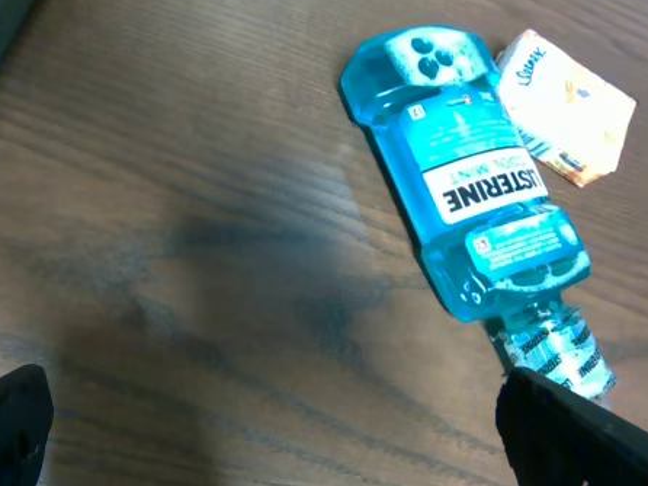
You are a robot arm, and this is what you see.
Is the mouthwash bottle found on the right side of the jaws from the camera's view? Return a boolean. True
Distance the end effector must still advance to draw level with the mouthwash bottle (cm)? Round it. Spell it out. Nine centimetres.
